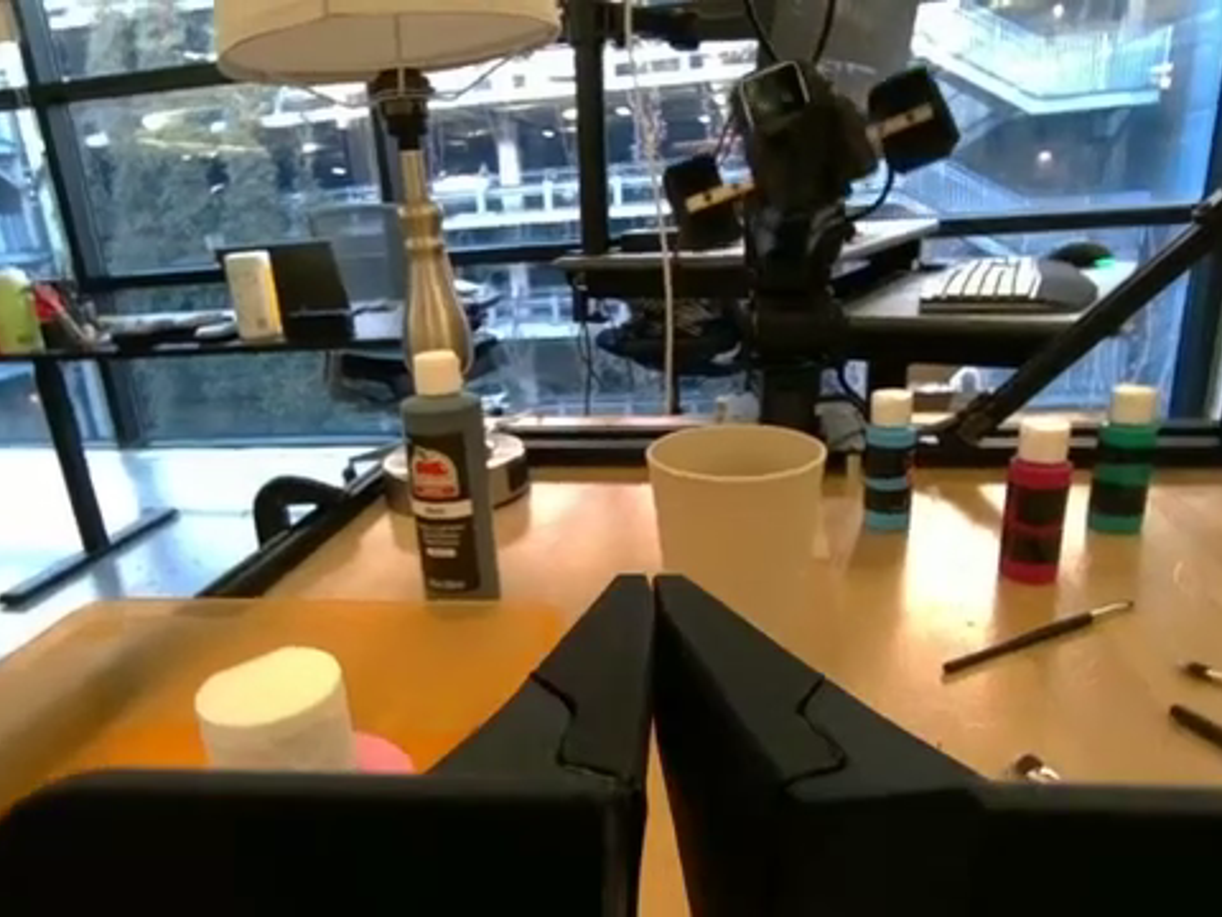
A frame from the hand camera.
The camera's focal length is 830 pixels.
Suppose someone pokes the lamp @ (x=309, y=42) so it slides left in the picture; does it go away from the centre or toward the centre of the frame? Return JSON.
Answer:
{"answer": "away from the centre"}
If the image were flipped left-to-right, on which side of the lamp would the pink paint bottle @ (x=1037, y=472) be, right or left? Return JSON.
Answer:
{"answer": "left"}
In a top-to-bottom list of what's in the photo, would the lamp be placed ahead of the pink paint bottle @ (x=1037, y=472)? Return JSON.
Answer:
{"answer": "yes"}
Which direction, left or right, would a camera pan that heads toward the pink paint bottle @ (x=1037, y=472)? Return JSON.
Answer:
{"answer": "right"}
